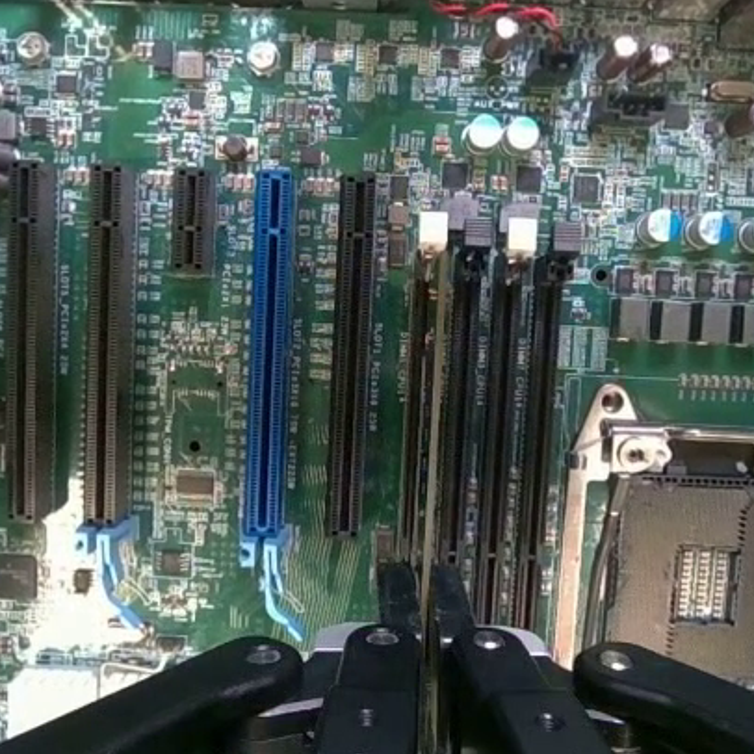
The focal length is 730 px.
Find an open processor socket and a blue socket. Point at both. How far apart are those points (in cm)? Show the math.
Open processor socket: pixel (714, 559), depth: about 18.9 cm
Blue socket: pixel (268, 359), depth: about 17.8 cm
Offset across the image: about 12.6 cm
Depth offset = 18.9 - 17.8 = 1.1 cm
Total distance = sqrt(offset across the image^2 + depth offset^2) = sqrt(12.6^2 + 1.1^2) = 12.6 cm
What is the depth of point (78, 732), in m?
0.083
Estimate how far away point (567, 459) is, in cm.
18.8
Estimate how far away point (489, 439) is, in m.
0.185
